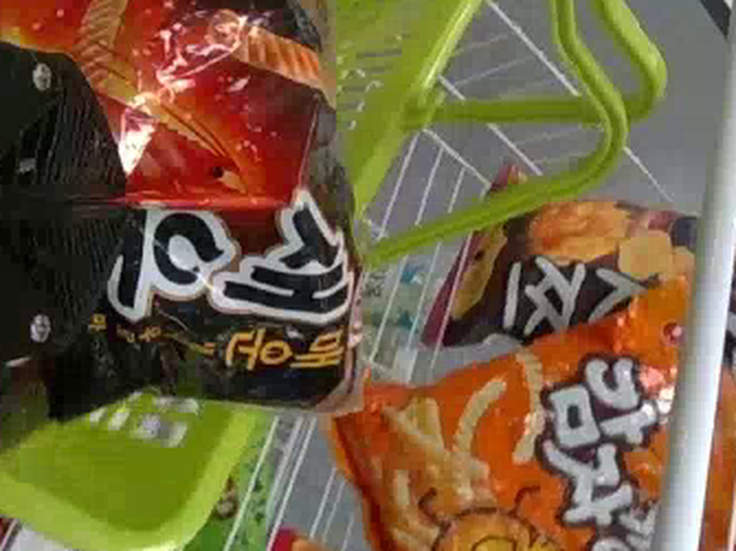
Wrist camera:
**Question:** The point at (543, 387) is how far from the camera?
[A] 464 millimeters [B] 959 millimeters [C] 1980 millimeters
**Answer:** [A] 464 millimeters

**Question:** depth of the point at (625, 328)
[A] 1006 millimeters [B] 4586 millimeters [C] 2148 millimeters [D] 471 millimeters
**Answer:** [D] 471 millimeters

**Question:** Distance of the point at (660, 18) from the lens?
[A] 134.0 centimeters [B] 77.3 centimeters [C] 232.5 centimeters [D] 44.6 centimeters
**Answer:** [C] 232.5 centimeters

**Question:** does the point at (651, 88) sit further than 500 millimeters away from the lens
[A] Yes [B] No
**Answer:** [B] No

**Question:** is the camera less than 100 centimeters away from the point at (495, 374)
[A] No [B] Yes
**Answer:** [B] Yes

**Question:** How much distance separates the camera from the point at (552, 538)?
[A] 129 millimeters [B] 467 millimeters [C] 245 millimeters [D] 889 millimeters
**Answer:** [B] 467 millimeters

